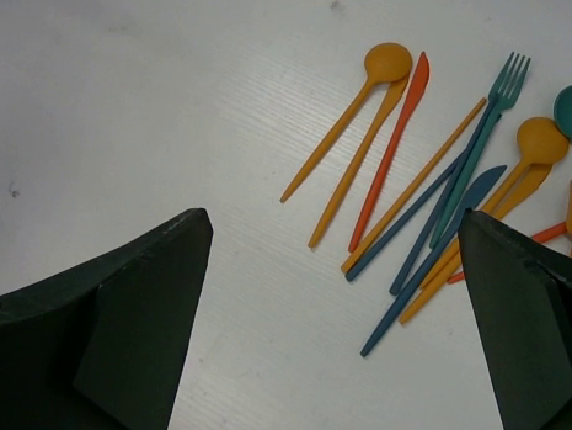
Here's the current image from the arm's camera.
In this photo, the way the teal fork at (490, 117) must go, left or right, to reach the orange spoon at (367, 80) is left.
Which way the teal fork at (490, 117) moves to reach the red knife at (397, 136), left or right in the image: left.
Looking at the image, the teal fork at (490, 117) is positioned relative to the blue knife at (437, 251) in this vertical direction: up.
